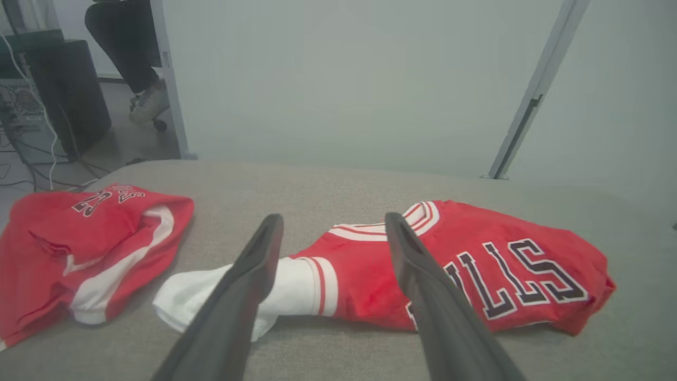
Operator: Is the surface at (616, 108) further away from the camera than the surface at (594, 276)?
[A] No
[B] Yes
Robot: B
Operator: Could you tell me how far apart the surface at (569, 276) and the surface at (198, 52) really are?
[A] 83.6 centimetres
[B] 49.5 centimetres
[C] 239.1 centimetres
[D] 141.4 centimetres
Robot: A
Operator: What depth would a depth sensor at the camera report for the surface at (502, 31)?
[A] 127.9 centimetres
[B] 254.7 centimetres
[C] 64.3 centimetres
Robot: C
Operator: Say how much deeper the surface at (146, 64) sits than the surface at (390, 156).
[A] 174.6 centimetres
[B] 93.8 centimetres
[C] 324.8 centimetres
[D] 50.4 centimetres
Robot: D
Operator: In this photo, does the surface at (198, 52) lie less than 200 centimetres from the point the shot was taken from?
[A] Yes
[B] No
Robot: A
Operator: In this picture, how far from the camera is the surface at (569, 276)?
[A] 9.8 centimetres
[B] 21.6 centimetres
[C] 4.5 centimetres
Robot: B
